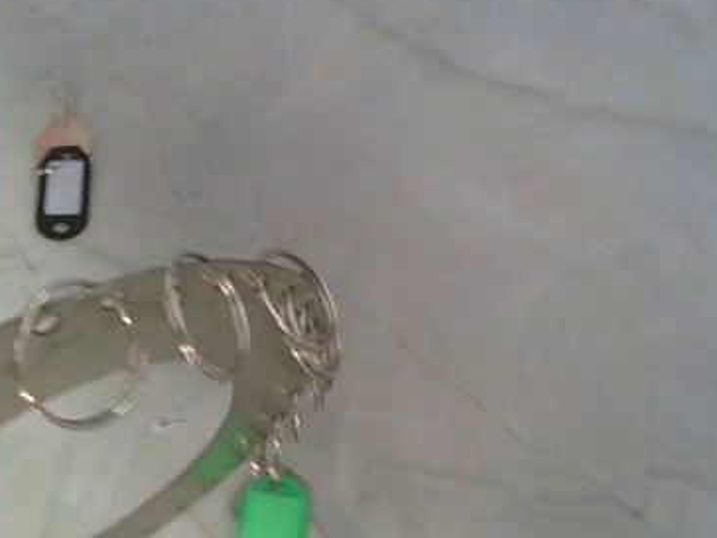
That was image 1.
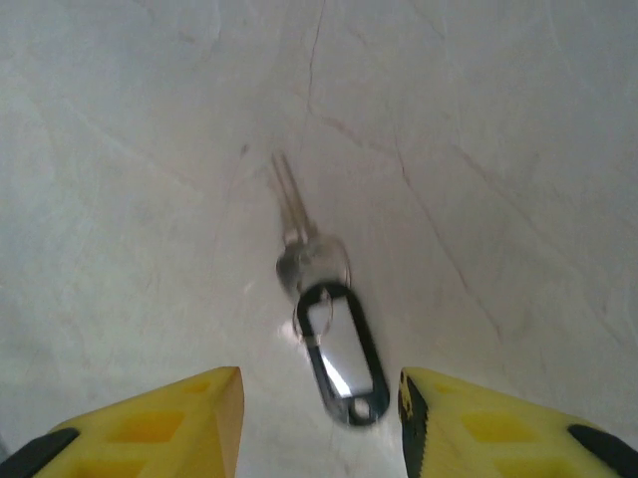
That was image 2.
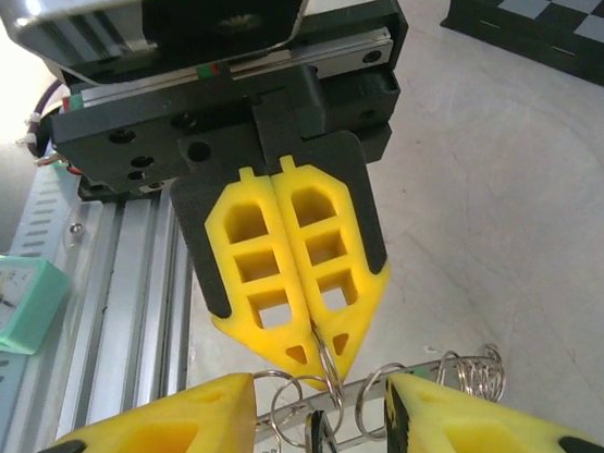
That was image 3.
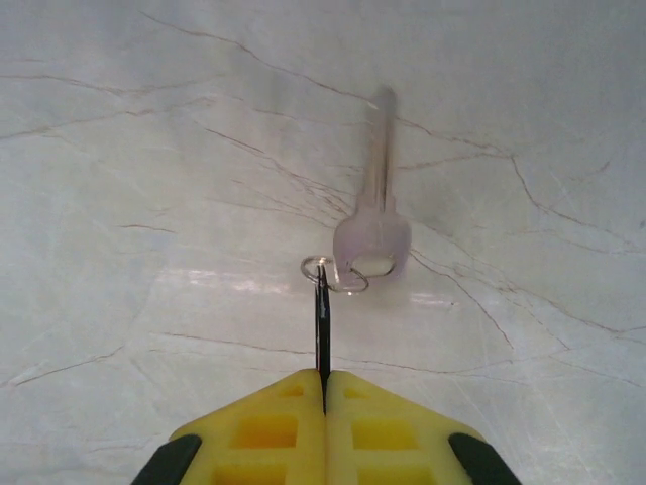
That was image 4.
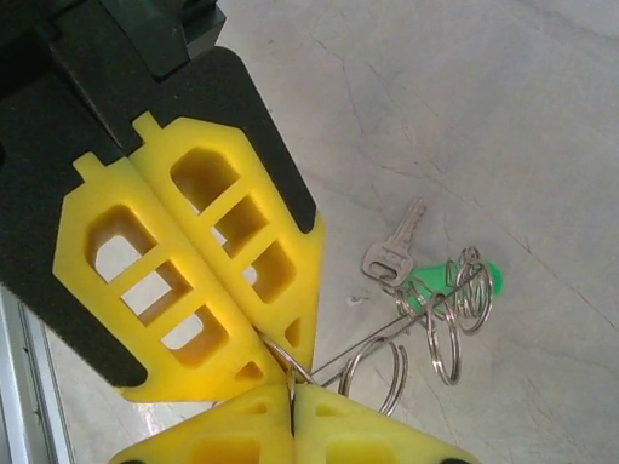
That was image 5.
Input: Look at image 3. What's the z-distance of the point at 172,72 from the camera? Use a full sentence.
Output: The range from the camera to the point at 172,72 is 0.12 meters.
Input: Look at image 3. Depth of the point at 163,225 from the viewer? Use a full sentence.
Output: From the lens, the point at 163,225 is about 0.35 meters away.
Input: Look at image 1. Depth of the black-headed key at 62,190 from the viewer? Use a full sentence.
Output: The distance from the camera to the black-headed key at 62,190 is 0.32 meters.
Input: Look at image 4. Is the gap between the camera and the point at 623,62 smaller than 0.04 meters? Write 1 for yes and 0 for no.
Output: 0
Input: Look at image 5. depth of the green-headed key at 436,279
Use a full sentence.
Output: The range from the camera to the green-headed key at 436,279 is 0.25 meters.
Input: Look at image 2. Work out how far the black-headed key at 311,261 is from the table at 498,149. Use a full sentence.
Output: Measured in 3D, the distance from the black-headed key at 311,261 to the table at 498,149 is 0.07 meters.
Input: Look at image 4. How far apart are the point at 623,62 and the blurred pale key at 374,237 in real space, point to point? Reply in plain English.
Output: Straight-line distance, the point at 623,62 to the blurred pale key at 374,237: 0.07 meters.
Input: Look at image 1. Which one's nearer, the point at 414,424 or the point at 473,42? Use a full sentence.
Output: Depth-wise, of the point at 414,424 and the point at 473,42, the nearer is the point at 414,424.
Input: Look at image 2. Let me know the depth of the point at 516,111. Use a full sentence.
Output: By my estimate, the point at 516,111 is 0.11 meters from the camera.
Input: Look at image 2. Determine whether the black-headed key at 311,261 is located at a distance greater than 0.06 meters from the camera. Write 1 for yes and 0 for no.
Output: 1
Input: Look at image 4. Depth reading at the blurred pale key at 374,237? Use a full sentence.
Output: From where the picture was taken, the blurred pale key at 374,237 is about 0.12 meters away.
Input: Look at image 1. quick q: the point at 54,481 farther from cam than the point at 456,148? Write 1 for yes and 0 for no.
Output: 0
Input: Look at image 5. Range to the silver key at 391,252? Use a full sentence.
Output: From the lens, the silver key at 391,252 is about 0.26 meters away.
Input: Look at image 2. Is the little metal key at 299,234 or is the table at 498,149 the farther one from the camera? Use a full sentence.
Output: In terms of distance to the camera, between the little metal key at 299,234 and the table at 498,149 the larger belongs to the little metal key.
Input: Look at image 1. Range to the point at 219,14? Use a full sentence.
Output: From the lens, the point at 219,14 is about 0.39 meters away.
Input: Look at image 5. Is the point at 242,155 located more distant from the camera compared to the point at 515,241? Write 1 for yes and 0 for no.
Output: 0
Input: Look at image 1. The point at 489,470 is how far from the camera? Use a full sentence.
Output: The point at 489,470 is at a depth of 0.26 meters.
